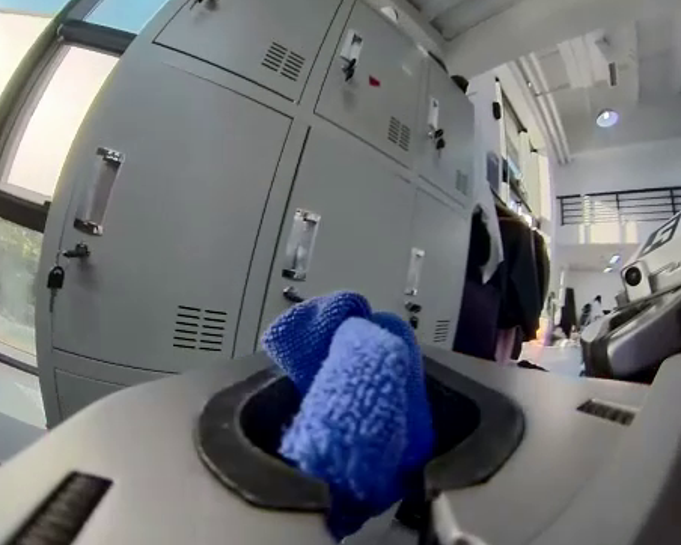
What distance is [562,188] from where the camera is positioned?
3980mm

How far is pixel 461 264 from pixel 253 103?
671 millimetres

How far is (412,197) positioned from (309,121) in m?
0.28

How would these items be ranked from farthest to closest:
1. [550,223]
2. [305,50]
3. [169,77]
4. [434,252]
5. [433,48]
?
[550,223] → [433,48] → [434,252] → [305,50] → [169,77]

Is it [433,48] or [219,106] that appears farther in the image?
[433,48]

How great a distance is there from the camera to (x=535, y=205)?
376.1cm

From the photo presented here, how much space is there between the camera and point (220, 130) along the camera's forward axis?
0.27 m

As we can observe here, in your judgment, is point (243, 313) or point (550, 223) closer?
point (243, 313)

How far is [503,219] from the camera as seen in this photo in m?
1.16

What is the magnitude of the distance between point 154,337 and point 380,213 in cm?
43.1

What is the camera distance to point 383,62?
39.9 centimetres

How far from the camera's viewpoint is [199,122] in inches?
9.77

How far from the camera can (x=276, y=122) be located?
30.6 cm

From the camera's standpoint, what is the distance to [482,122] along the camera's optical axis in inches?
60.96

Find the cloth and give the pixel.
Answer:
(354,399)

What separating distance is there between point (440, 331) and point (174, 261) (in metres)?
0.64

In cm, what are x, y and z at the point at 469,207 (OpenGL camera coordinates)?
(41.8, 20.3, -64.8)

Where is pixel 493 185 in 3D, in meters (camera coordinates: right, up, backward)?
(1.349, 0.727, -1.652)
